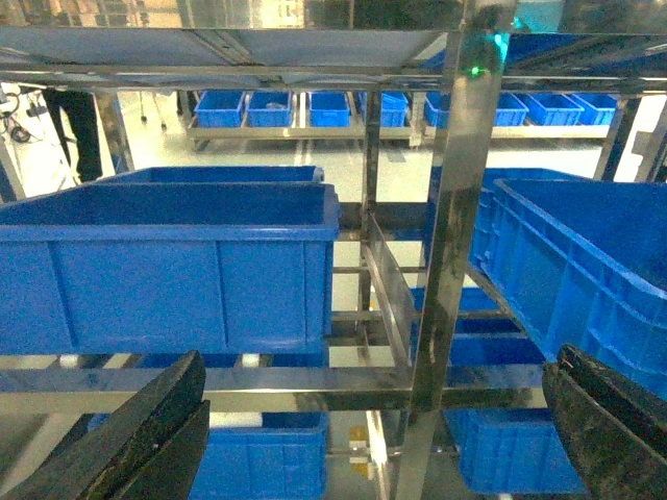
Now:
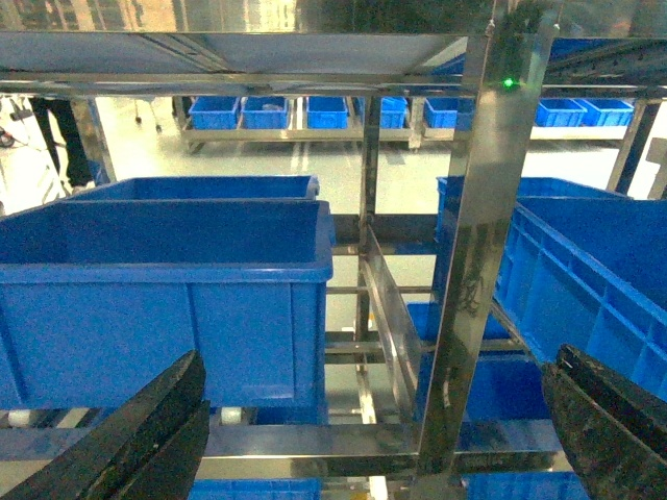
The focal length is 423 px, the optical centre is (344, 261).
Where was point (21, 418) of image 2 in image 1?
[71, 361]
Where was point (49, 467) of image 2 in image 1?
on the gripper
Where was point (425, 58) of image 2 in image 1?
[417, 52]
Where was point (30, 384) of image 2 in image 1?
[81, 333]
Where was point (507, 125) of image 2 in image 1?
[476, 104]
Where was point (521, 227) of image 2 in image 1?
[505, 203]
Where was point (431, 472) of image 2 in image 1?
[423, 409]
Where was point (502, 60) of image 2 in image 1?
[471, 52]
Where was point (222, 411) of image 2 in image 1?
[243, 357]
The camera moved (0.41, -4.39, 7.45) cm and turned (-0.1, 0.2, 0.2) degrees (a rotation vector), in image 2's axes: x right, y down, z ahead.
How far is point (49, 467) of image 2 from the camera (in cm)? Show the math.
Match in image 1: it moves with the camera, so can't triangulate
Depth by eye ≈ 6.4 cm
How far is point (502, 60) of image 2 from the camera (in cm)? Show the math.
Match in image 1: (471, 52)
Lens distortion: small
Without the rotation = (471, 52) rotated by (0.1, -0.2, -0.2) degrees = (469, 51)
Shift in x = 469 − 502 = -33 px
Pixels from centre = 469 − 344 = 125 px
Depth = (focal length × move right − pixels from centre × move ahead) / shift = (423 × 0.41 − 125 × 7.45) / (-33) = (173.43 − 931.25) / (-33) = -757.82 / (-33) = 23.0 cm
